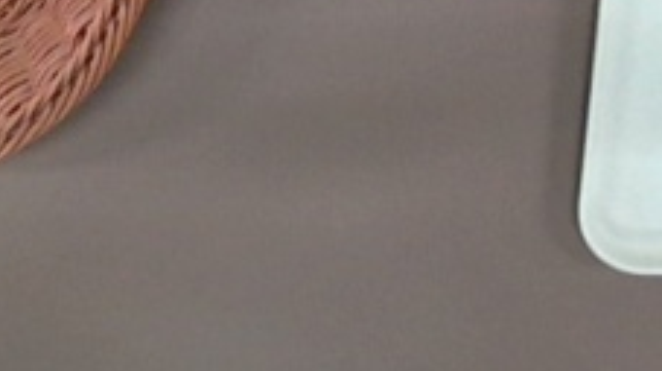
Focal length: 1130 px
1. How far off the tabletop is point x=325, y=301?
0.0 cm
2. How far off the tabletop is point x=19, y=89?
4.1 cm
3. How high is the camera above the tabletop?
49.2 cm
